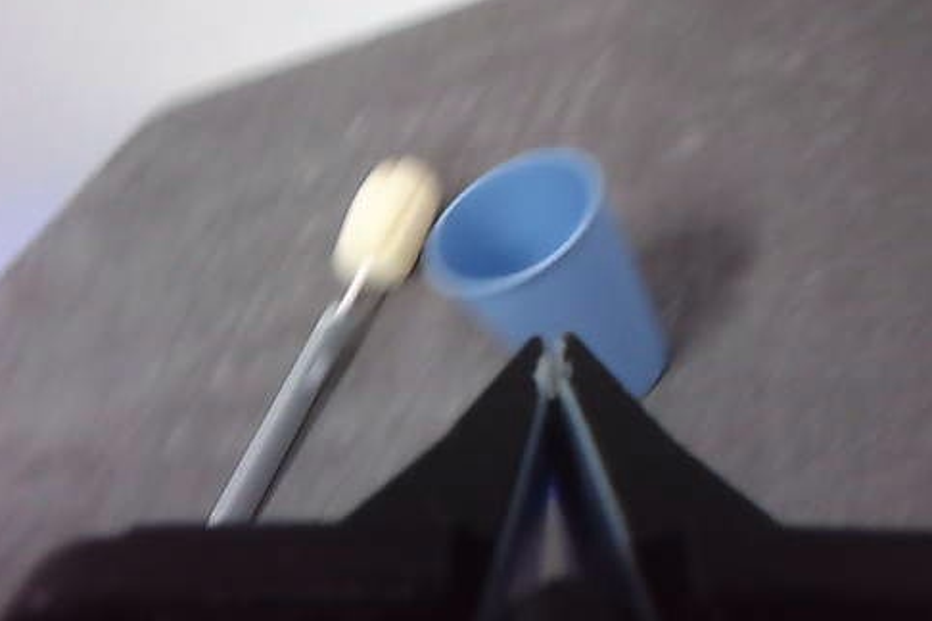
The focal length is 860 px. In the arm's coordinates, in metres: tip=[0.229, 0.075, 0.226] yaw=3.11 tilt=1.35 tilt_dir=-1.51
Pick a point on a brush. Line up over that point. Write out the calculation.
Brush: at (349, 309)
Spot straight below the gripper: below the picture
Gap right in the picture ≈ -0.220 m
Gap up in the picture ≈ 0.300 m
Picture right, in the arm's axes = (cos(yaw), sin(yaw)) = (cos(3.11), sin(3.11)) = (-1.000, 0.032)
Picture up, in the arm's axes = (-sin(yaw), cos(yaw)) = (-0.032, -1.000)
Move = gap right · picture right + gap up · picture up = -0.220 · (-1.000, 0.032) + 0.300 · (-0.032, -1.000) = (0.210, -0.307) m
New position = tip + move = (0.229, 0.075) + (0.210, -0.307) = (0.439, -0.232) m
Distance to move = √(0.210² + (-0.307)²) = 0.372 m
Already lined up (within 0.02 m)? 0.372 ≥ 0.02, so no
